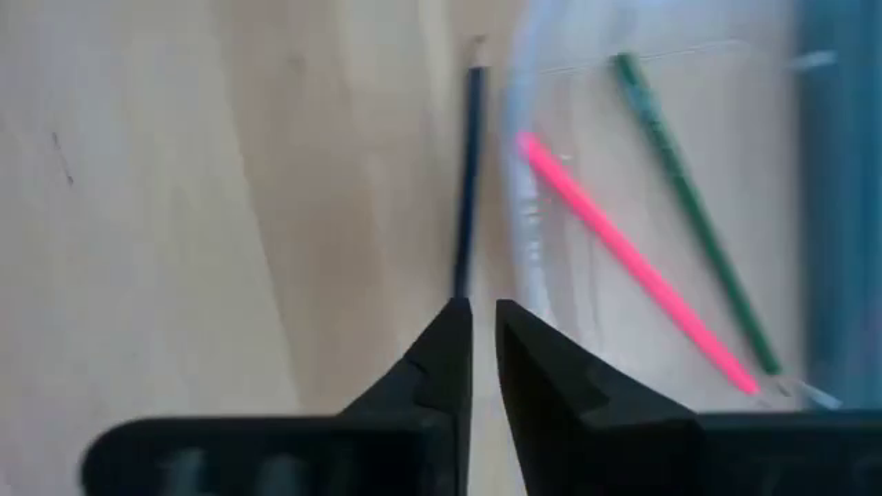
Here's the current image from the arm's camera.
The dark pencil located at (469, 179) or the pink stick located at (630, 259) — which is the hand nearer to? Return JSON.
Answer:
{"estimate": "dark pencil"}
